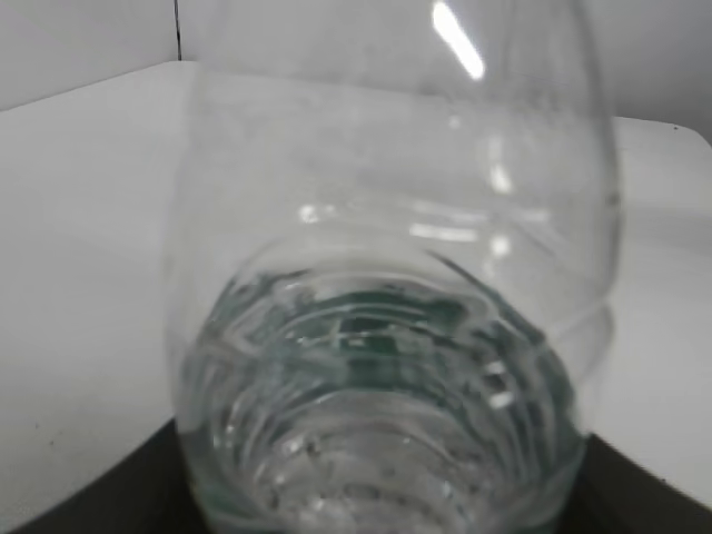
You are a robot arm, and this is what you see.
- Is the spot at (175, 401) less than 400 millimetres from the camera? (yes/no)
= yes
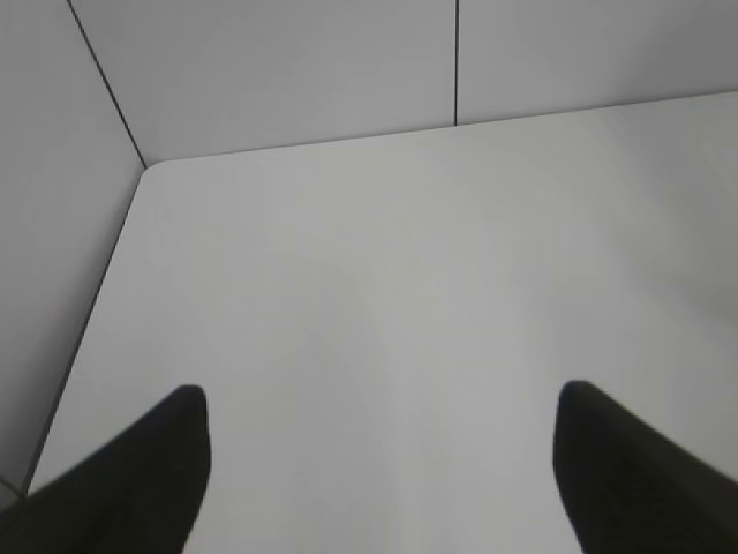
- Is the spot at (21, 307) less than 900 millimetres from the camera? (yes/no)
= yes
